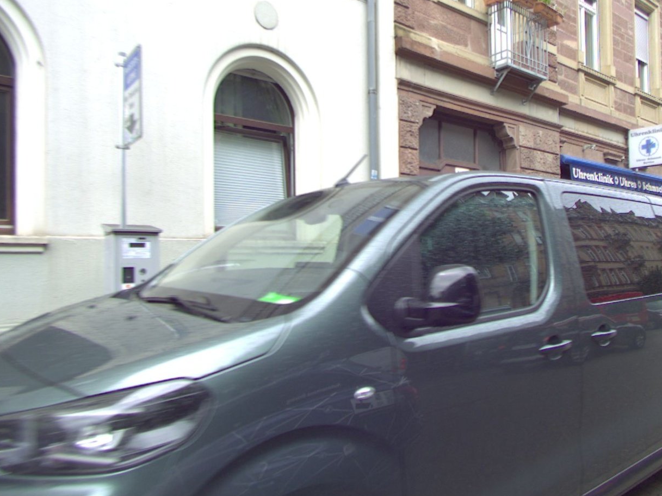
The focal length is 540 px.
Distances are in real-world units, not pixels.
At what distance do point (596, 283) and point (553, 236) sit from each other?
1.14 feet

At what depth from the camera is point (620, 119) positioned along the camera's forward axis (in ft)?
35.7

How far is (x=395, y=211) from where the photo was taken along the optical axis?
2072 millimetres

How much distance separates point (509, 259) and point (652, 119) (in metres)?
11.7

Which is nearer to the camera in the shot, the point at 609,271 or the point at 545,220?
the point at 545,220

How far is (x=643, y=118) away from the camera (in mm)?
11652

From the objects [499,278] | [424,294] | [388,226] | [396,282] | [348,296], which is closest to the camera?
[388,226]

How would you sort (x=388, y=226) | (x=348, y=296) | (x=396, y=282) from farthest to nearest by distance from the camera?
(x=348, y=296) → (x=396, y=282) → (x=388, y=226)

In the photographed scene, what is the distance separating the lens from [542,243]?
8.40 feet

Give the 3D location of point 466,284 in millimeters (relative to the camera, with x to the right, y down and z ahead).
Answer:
(708, 183, 2757)

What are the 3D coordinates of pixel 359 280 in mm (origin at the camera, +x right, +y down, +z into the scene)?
(208, 220, 3792)

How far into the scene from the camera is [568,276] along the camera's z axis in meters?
2.47

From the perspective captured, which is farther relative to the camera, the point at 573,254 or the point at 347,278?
the point at 347,278

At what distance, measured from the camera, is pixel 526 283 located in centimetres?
261

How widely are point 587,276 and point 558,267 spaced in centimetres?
22

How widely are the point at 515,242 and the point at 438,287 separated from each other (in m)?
0.54

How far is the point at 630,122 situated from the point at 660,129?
590 millimetres

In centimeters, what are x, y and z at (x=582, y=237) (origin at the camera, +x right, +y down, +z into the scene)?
(122, -5, 253)

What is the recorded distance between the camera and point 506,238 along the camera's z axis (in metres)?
2.76

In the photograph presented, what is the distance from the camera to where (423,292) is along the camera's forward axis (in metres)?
3.14

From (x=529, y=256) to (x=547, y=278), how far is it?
0.16m

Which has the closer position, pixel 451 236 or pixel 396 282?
pixel 451 236

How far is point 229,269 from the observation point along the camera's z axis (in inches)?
122
